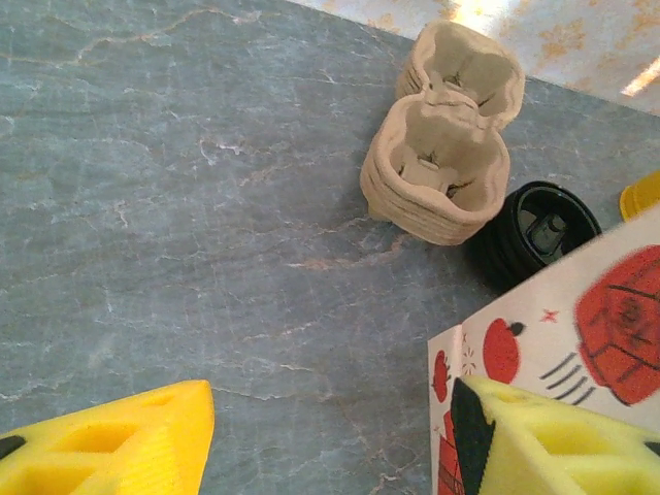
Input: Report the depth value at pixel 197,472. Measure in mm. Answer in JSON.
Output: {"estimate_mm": 86}
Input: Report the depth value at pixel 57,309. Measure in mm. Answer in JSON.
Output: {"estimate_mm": 271}
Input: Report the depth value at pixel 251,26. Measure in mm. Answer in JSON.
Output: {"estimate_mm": 422}
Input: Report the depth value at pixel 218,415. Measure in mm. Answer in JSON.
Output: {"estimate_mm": 270}
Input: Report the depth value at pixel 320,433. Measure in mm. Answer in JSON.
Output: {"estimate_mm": 281}
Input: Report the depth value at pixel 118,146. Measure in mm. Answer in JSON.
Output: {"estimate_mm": 329}
